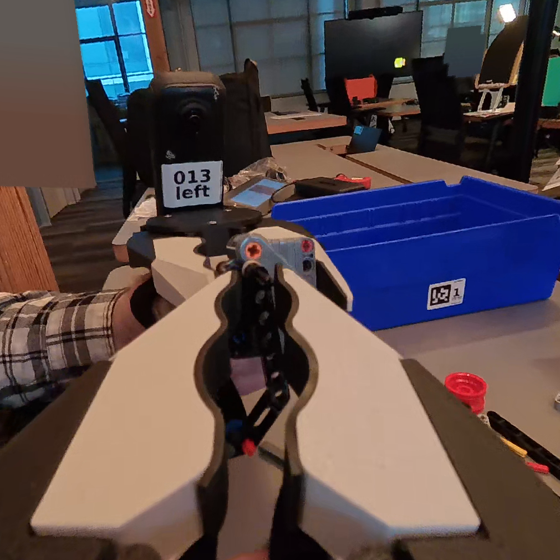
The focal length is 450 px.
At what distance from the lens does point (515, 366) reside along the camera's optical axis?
40.2cm

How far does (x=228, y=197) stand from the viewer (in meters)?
0.86

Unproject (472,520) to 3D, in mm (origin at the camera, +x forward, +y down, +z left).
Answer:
(63, 35, -28)

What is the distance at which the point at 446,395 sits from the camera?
3.38 inches

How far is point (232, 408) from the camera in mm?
180

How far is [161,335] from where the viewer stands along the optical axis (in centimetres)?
9.9

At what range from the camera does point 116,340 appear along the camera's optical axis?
0.32m

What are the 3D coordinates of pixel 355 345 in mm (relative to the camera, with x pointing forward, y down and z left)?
(98, 15, -16)

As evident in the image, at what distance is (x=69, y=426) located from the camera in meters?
0.07

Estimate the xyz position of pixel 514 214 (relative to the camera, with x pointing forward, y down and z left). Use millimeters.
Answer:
(561, -73, -279)

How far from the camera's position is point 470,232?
1.451ft

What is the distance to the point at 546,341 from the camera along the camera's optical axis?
43.7 centimetres
